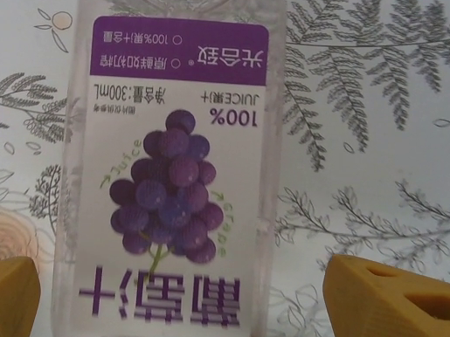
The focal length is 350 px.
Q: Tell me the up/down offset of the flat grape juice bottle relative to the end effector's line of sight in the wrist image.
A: up: 23 millimetres
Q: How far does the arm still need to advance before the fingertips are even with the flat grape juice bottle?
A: 19 millimetres
